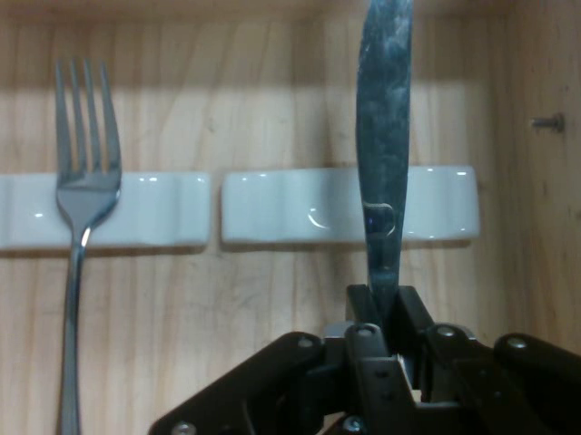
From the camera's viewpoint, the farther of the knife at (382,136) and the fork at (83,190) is the fork.
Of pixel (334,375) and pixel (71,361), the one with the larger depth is pixel (71,361).
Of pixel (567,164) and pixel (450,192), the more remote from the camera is pixel (450,192).
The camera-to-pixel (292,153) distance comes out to 26.3 centimeters.
